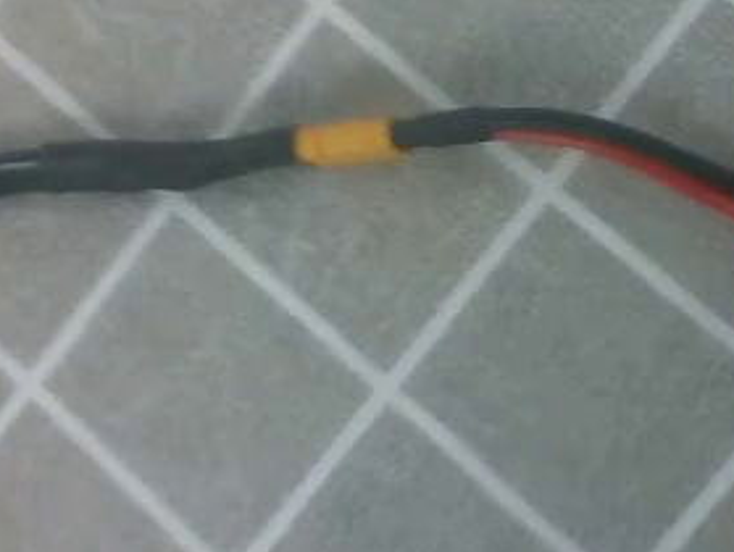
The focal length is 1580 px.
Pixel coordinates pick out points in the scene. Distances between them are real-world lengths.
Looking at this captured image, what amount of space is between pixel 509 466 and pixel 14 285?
91mm

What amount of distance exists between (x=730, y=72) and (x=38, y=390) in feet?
0.407

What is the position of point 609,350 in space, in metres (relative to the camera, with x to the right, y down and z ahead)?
(0.036, 0.011, 0.236)

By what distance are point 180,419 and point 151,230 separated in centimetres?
3.2

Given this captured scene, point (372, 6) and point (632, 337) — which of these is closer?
point (632, 337)

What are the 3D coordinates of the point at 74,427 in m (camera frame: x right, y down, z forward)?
(-0.048, 0.025, 0.266)

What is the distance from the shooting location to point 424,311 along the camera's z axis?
0.247m

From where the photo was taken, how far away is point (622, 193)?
0.238m

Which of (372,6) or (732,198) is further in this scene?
(372,6)

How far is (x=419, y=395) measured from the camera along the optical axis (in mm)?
245

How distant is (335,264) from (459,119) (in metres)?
0.032

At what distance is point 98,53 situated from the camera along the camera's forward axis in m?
0.273

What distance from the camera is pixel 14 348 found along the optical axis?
10.70 inches

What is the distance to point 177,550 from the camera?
0.842 ft

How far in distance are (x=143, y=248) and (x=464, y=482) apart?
2.65 inches

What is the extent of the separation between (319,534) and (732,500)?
6.5 centimetres

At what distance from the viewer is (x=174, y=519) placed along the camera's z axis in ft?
0.845

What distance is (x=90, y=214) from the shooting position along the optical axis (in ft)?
0.885

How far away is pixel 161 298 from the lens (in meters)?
0.263

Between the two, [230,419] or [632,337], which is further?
[230,419]

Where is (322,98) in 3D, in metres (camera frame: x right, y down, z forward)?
(-0.007, -0.028, 0.257)
